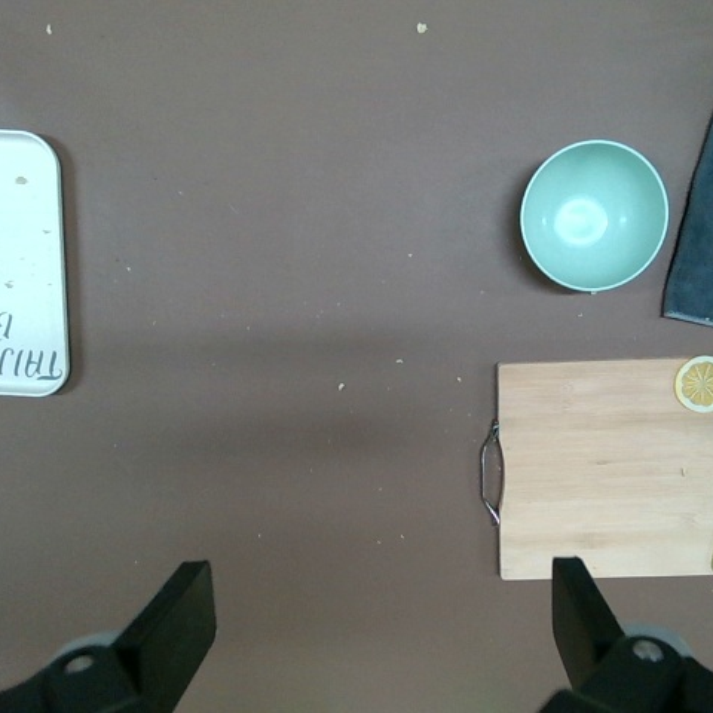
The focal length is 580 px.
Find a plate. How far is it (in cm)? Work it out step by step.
Pixel: (5, 259)
Edges: (6, 131), (6, 394)
Size in pixels = 394 − 131 = 263 px
True size ≈ 26.5 cm
Distance from the camera = focal length × true size ÷ size in pixels = 580 × 26.5 ÷ 263 = 58.4 cm
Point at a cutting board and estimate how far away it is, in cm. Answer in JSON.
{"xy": [618, 474], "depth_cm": 59.2}
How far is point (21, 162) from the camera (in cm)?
56.2
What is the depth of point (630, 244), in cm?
53.7
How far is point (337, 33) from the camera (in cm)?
53.9
